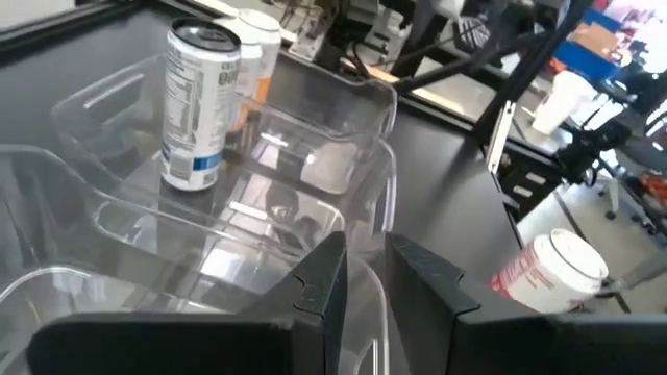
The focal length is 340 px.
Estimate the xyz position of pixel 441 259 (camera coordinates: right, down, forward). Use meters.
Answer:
(0.027, 0.017, 0.085)

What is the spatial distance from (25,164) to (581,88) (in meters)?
4.259

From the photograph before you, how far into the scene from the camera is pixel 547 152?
0.805 m

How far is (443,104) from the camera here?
76.4 centimetres

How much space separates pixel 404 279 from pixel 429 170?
491 millimetres

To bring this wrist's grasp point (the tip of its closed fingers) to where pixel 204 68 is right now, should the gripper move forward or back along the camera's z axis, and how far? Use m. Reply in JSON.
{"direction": "forward", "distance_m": 0.145}

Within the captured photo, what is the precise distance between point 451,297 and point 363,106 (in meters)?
0.532

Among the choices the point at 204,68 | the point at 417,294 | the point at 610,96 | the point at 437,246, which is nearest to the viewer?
the point at 417,294

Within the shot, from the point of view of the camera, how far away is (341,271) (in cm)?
8.5

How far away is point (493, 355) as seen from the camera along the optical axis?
4.7 cm

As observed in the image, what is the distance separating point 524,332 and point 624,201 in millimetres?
4251

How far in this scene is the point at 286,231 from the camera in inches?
13.56

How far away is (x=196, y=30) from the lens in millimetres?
264

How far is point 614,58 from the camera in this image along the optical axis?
3.661m

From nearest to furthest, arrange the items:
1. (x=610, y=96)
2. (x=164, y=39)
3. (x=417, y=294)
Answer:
(x=417, y=294), (x=164, y=39), (x=610, y=96)

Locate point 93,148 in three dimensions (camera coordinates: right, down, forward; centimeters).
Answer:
(-20.3, -3.6, 28.0)

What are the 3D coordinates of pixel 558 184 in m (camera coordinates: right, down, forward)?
(0.524, -0.016, 0.792)

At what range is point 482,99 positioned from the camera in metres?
0.849

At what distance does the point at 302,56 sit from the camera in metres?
0.661

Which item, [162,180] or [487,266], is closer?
[162,180]

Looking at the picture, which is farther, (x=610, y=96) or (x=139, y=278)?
(x=610, y=96)

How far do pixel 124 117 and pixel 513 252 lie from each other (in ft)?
1.613

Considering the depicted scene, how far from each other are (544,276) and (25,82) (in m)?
0.555

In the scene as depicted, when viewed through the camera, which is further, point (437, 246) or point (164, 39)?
point (164, 39)

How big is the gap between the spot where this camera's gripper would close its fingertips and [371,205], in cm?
22.1

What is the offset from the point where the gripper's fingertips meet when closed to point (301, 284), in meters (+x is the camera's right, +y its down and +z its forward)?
(-0.017, 0.000, -0.039)

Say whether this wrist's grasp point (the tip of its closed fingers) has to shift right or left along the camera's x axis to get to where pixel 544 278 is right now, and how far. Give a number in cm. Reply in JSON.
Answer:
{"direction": "right", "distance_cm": 17.3}
